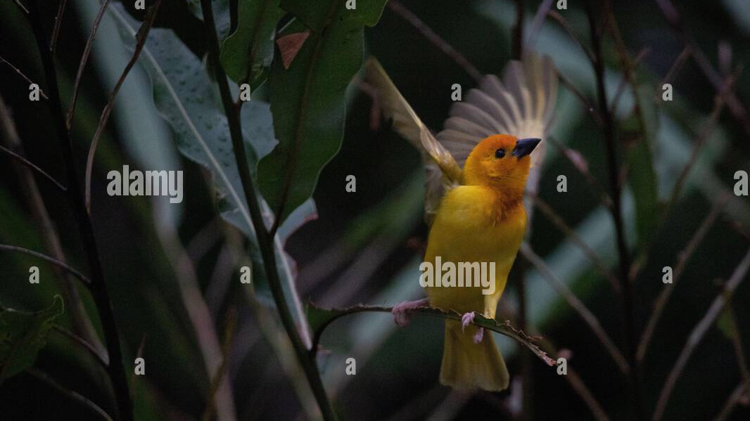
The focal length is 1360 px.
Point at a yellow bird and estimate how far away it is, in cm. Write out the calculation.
Position in the image: (475, 201)
Edges: (461, 388), (485, 78)
Size in the image = sqrt((485 - 461)^2 + (388 - 78)^2) = 311 px
True size: about 13.8 cm
Depth = focal length * true size / size in the image = 1360 * 13.8 / 311 = 60.3 cm
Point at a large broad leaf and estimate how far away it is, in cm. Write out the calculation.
Position in the image: (212, 134)
Edges: (113, 3), (305, 332)
Size in the image = sqrt((305 - 113)^2 + (332 - 3)^2) = 381 px
True size: about 15.1 cm
Depth = focal length * true size / size in the image = 1360 * 15.1 / 381 = 53.9 cm
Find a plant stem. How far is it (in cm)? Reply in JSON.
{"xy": [283, 306], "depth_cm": 48.4}
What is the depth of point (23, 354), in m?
0.502
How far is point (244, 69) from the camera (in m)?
0.484
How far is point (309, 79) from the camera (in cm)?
49.3
